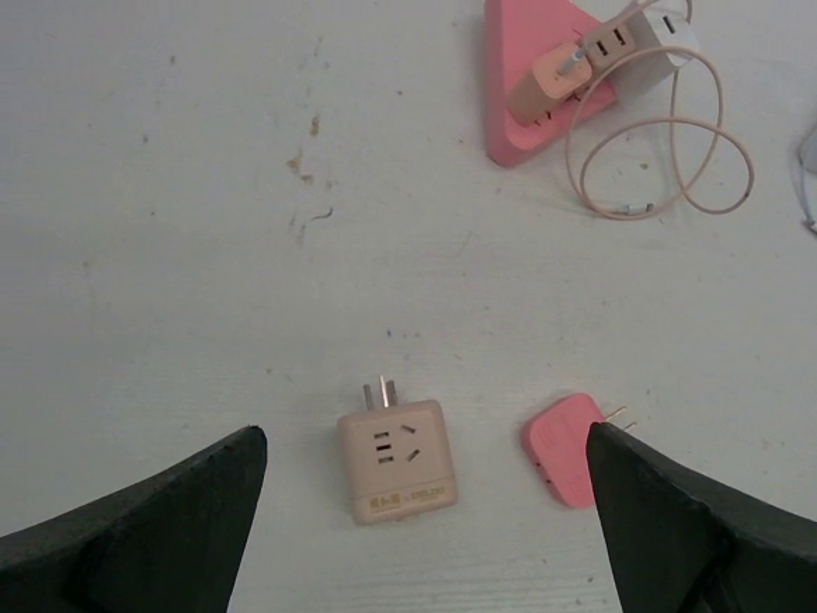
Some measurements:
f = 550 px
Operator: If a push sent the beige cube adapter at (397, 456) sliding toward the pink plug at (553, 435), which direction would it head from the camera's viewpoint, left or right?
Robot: right
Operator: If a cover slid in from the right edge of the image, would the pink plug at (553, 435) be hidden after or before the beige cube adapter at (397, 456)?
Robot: before
